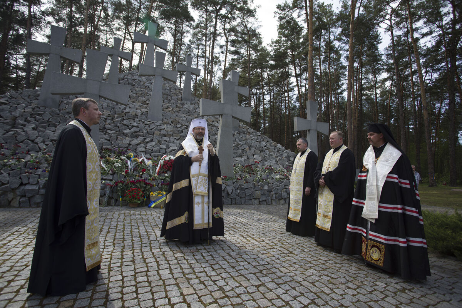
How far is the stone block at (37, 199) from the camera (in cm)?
662.5
